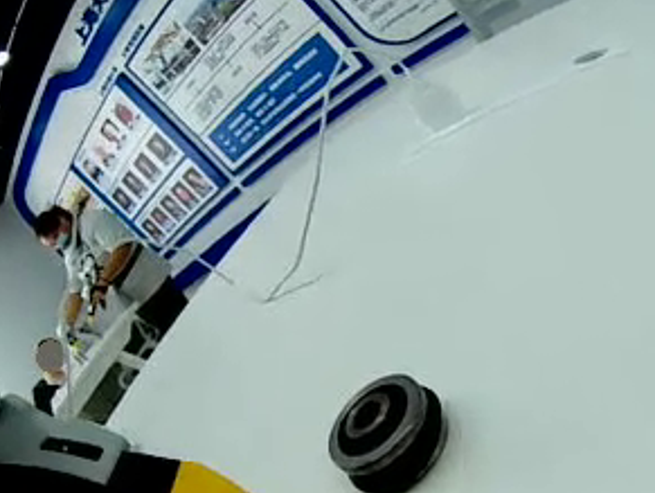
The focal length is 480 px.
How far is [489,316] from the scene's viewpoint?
0.192 meters

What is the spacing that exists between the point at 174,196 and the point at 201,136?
23.44 inches

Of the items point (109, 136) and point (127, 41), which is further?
point (109, 136)

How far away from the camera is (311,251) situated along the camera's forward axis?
0.476 m

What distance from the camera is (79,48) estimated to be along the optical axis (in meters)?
2.723

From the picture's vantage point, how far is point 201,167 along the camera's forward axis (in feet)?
9.858

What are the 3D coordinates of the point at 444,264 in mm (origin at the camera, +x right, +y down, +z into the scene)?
(64, 9, 258)

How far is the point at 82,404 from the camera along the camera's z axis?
5.725 ft

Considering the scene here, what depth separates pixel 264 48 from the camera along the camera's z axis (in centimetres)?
235.2

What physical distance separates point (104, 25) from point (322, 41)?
1.455m

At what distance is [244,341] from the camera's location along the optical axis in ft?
1.334

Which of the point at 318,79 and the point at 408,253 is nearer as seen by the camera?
the point at 408,253

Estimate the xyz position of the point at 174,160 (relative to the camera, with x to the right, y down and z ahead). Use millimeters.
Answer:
(-1006, -606, 3048)

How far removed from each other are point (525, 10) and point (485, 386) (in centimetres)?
97.0

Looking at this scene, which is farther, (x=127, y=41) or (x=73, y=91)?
(x=73, y=91)

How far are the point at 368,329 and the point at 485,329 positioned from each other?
8.7 cm

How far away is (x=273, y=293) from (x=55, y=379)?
3.122m

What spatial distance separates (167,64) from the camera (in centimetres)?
259.4

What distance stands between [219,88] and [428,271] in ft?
8.533

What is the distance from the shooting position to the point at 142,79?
2727 mm

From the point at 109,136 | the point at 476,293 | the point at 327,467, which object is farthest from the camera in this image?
the point at 109,136

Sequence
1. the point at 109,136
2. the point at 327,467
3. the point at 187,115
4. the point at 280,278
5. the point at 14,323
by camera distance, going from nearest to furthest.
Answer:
the point at 327,467, the point at 280,278, the point at 187,115, the point at 109,136, the point at 14,323

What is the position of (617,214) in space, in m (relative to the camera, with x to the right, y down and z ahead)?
(0.125, -0.021, 0.183)
